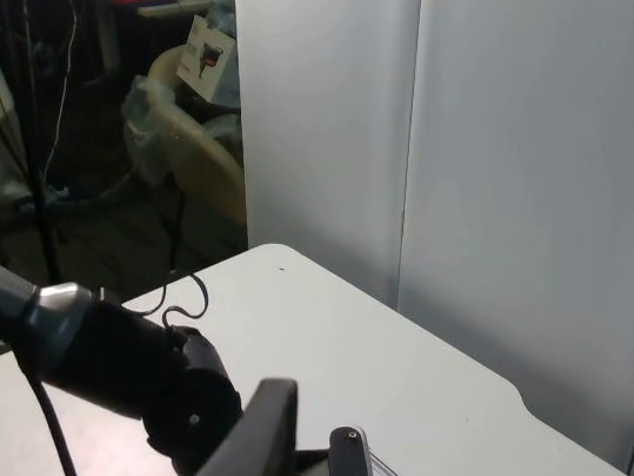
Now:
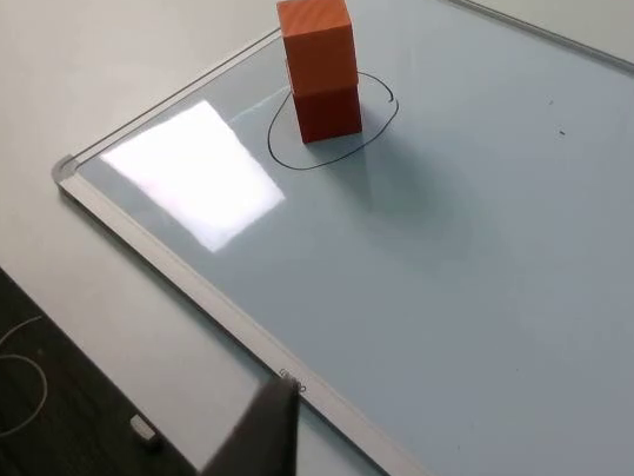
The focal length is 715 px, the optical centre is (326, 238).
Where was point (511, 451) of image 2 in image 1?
out of view
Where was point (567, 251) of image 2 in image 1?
out of view
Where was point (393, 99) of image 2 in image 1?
out of view
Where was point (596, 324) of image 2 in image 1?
out of view
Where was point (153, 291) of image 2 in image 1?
out of view
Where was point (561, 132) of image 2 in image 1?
out of view
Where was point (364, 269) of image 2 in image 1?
out of view
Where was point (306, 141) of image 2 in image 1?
out of view
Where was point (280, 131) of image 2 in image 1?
out of view
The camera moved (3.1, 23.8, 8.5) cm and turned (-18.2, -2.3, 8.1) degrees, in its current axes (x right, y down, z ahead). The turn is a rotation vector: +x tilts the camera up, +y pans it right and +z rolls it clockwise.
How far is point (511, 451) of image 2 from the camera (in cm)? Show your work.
Same point in image 1: out of view, so can't triangulate
Depth ≈ 38.8 cm
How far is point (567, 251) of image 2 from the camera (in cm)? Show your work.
Same point in image 1: out of view, so can't triangulate
Depth ≈ 47.6 cm
